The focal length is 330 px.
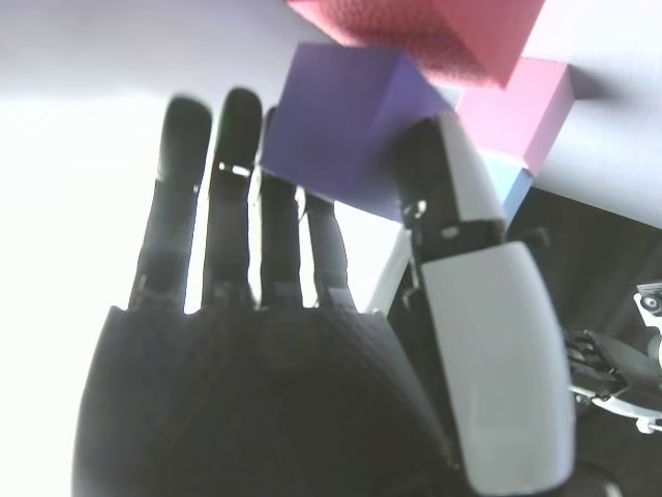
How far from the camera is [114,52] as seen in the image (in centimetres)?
19.5

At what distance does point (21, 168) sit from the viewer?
7.32 inches

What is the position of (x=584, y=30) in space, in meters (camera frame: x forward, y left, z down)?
(0.178, -0.146, -0.137)

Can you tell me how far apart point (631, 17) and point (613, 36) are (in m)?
0.023

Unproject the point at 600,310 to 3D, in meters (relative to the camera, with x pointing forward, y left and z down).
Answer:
(0.706, -0.597, 0.096)

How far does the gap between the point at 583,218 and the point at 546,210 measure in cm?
7.5

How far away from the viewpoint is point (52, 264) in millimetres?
218

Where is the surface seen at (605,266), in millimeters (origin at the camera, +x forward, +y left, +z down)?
(683, -588, -1)

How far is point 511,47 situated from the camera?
0.123 meters

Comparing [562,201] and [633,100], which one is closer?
[633,100]

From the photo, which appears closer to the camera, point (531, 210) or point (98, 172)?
point (98, 172)

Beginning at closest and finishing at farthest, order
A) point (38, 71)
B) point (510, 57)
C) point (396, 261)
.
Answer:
point (510, 57) → point (38, 71) → point (396, 261)

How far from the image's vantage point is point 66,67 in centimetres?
18.2

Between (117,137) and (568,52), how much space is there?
1.009ft

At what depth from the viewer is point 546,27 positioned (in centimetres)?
19.2

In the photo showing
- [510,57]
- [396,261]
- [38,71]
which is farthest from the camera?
[396,261]

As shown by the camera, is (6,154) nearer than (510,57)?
No

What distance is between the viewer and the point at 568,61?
0.717 ft

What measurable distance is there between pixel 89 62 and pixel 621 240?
88.6cm

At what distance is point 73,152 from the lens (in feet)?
0.660

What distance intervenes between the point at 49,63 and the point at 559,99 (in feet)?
1.130

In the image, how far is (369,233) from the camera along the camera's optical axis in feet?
1.696

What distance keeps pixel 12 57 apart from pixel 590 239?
895mm
